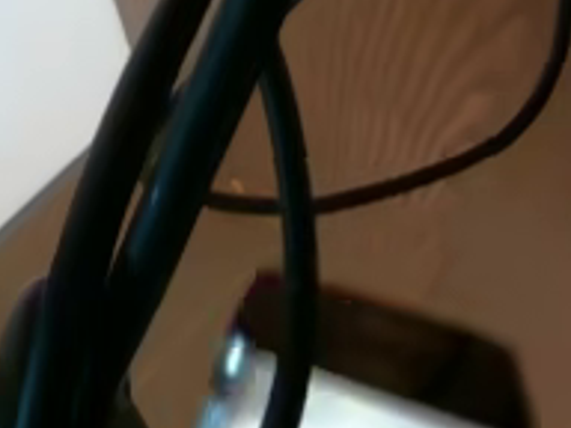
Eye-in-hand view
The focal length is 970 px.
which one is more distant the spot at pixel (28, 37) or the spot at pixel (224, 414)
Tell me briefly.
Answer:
The spot at pixel (28, 37), it's more distant.
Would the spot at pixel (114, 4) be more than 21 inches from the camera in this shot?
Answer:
Yes
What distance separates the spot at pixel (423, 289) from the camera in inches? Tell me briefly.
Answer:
That's 33 inches.
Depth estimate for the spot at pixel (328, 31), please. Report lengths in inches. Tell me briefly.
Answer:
Estimated at 23 inches.
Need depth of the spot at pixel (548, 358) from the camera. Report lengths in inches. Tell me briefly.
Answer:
It's about 29 inches away.
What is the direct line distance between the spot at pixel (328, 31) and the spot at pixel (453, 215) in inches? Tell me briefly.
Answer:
Roughly 6 inches.
